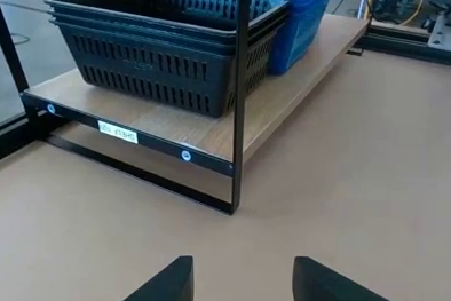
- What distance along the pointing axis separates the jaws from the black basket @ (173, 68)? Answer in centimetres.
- 18.5 centimetres from the fingertips.
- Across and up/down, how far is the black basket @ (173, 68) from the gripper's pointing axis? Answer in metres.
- Shift 0.037 metres to the left and 0.059 metres up.
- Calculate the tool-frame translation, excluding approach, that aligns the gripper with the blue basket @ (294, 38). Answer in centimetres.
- In the end effector's frame, pointing the fingers straight at the blue basket @ (294, 38) calls for a shift of 6.8 centimetres to the right and 8.6 centimetres up.
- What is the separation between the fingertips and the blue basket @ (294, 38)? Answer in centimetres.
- That's about 30.3 centimetres.
